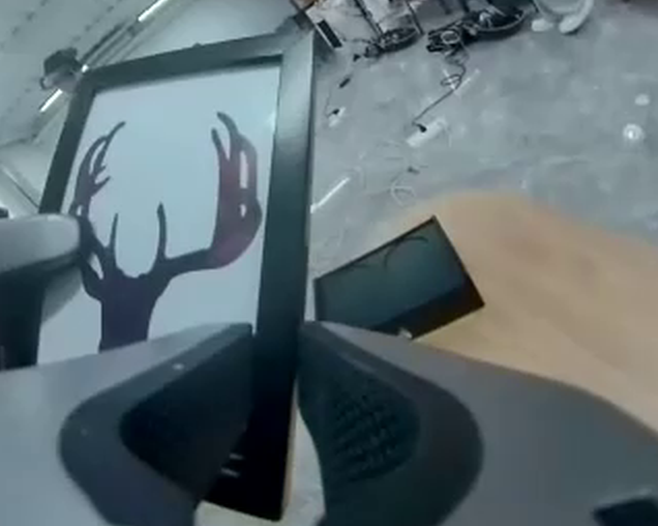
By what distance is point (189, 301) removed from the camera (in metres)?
0.124

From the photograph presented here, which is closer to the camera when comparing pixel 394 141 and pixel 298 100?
pixel 298 100

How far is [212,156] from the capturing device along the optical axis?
4.81 inches

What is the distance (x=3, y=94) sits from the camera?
2339mm

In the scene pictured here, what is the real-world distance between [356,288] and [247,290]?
422mm

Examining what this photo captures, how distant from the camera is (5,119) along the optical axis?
2801 millimetres

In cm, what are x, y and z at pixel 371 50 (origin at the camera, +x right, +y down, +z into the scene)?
(53.0, -218.2, 278.8)

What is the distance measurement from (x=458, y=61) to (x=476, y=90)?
492 millimetres

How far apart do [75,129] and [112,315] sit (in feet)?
0.356

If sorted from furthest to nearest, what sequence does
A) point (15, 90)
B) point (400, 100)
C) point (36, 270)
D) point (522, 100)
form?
point (15, 90)
point (400, 100)
point (522, 100)
point (36, 270)

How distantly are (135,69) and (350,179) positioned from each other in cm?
166.4

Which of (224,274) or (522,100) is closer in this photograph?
(224,274)

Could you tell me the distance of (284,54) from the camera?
117 millimetres

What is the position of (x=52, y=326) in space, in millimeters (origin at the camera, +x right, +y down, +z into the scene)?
(-138, 43, 128)

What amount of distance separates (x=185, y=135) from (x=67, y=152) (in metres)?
0.082

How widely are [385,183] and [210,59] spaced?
1.473m

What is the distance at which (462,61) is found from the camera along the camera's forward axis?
5.772ft

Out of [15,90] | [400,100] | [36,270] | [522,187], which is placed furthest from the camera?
[15,90]

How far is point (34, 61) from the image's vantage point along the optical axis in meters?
2.364

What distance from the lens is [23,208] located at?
3.311 m

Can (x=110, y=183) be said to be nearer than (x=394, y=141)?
Yes

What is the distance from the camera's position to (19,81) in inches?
96.79

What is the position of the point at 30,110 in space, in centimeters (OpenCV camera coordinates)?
(-466.6, -206.3, 308.7)
